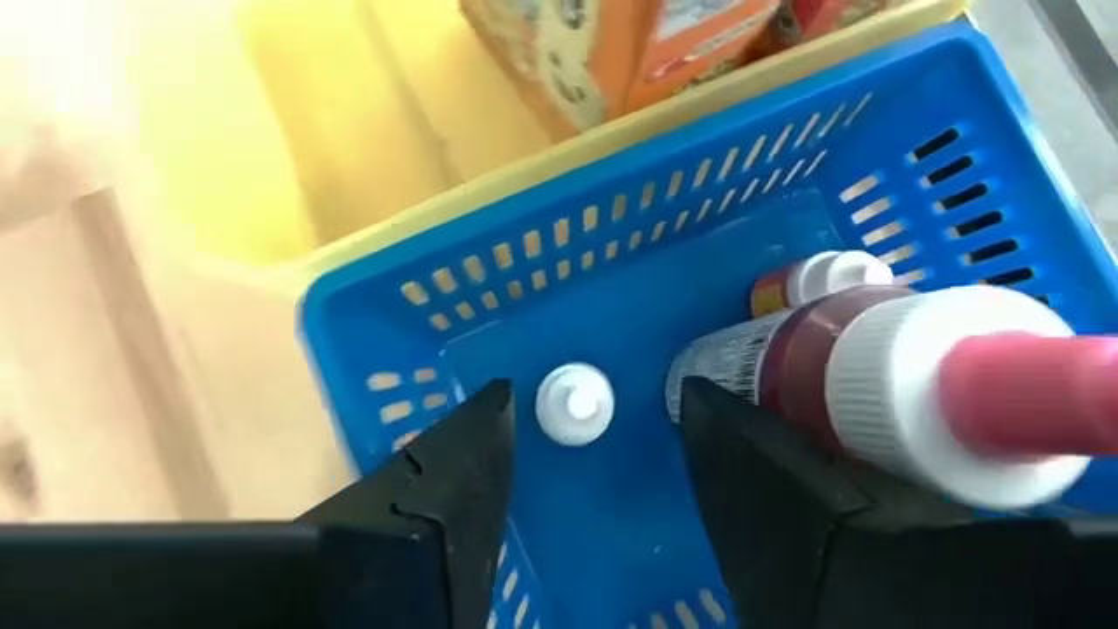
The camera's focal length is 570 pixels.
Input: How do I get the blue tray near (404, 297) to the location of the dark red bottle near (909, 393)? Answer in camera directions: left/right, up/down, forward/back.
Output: Right 2.9 inches, down 0.5 inches and back 2.1 inches
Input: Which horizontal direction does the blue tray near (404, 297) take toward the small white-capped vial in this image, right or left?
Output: Right
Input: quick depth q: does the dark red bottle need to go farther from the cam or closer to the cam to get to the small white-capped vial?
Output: Farther
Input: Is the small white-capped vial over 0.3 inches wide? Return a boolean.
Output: True
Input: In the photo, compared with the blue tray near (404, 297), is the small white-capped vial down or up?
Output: Down
